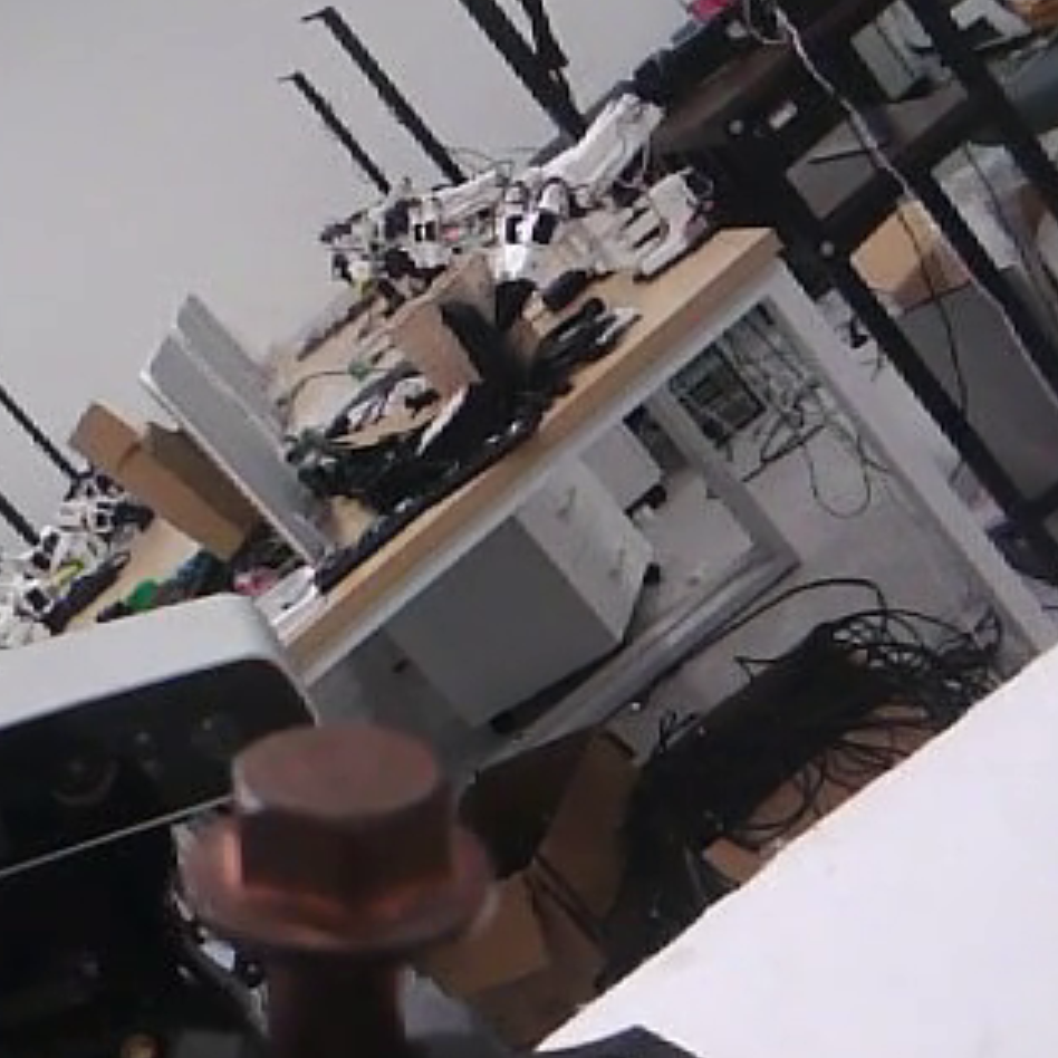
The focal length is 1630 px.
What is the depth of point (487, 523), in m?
1.807
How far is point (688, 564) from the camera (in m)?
3.383
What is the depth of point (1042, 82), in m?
2.559
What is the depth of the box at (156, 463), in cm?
226.3
